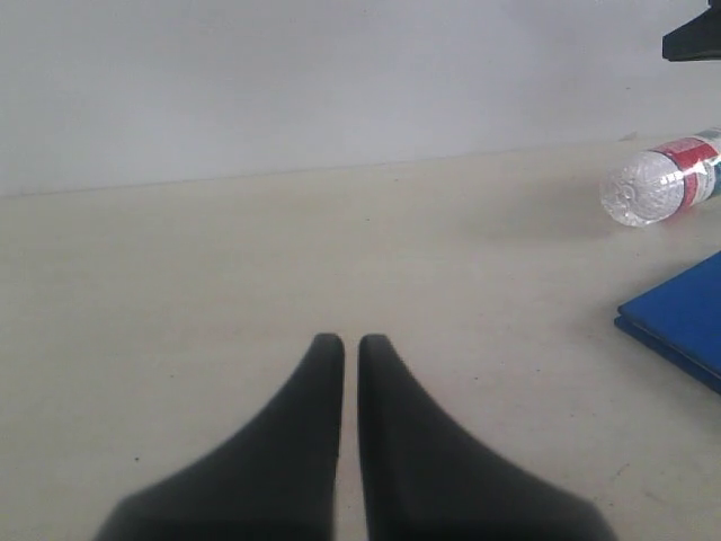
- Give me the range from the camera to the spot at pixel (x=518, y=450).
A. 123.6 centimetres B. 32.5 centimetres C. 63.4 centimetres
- B. 32.5 centimetres
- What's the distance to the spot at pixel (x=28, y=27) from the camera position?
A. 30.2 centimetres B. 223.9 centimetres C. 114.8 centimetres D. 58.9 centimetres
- D. 58.9 centimetres
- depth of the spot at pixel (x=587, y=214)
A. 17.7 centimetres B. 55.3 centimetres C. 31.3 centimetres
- B. 55.3 centimetres
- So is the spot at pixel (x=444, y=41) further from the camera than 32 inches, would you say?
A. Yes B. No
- B. No
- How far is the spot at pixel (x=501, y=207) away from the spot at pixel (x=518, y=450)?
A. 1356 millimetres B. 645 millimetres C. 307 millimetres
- C. 307 millimetres
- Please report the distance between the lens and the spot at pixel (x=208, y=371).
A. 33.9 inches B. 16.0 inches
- B. 16.0 inches
